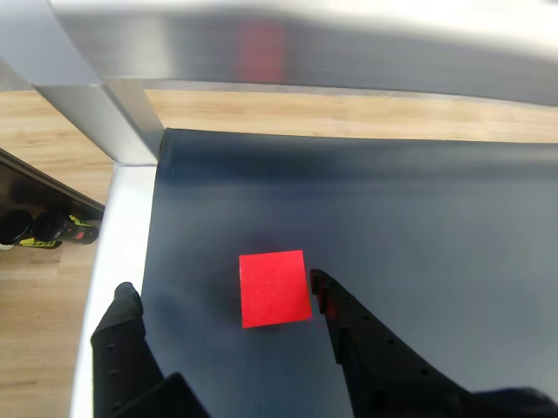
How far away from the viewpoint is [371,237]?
0.180m

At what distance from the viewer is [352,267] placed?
172 millimetres

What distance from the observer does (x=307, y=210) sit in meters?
0.181

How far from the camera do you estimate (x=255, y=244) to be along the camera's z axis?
170 millimetres

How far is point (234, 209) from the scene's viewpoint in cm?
17.5

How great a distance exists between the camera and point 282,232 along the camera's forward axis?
0.174 m

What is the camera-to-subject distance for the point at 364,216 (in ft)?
0.604

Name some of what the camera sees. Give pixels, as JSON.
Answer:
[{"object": "red cube", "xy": [275, 288]}]

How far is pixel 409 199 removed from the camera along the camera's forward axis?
192 mm
